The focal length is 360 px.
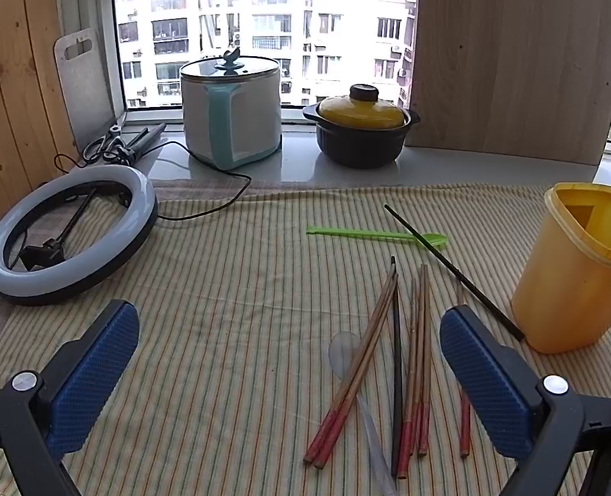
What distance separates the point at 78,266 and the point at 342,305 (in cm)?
26.7

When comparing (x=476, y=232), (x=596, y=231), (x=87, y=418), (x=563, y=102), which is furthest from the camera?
(x=563, y=102)

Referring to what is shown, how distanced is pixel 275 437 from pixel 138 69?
744mm

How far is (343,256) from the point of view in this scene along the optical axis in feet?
1.362

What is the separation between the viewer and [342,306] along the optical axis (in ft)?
1.173

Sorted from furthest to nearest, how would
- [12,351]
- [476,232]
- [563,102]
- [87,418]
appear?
[563,102]
[476,232]
[12,351]
[87,418]

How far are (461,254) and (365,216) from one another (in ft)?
0.447

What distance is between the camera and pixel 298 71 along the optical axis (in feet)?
2.222

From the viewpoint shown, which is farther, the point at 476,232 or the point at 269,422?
the point at 476,232

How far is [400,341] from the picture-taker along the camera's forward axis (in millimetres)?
323

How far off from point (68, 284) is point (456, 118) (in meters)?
0.682

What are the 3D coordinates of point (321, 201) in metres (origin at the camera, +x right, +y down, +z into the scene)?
(0.022, -0.064, 0.497)

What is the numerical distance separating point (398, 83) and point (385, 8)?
160 millimetres

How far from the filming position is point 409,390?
284 mm

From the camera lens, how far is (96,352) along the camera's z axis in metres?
0.079

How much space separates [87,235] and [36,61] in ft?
1.033

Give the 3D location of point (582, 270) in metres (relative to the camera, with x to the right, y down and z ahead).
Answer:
(0.226, 0.027, 0.234)

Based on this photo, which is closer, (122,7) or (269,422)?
(269,422)

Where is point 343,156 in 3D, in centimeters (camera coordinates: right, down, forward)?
(6.3, -14.7, 57.2)

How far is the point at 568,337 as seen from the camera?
0.910 ft

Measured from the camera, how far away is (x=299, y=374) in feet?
0.974

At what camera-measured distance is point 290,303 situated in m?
0.358

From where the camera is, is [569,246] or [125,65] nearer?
[569,246]
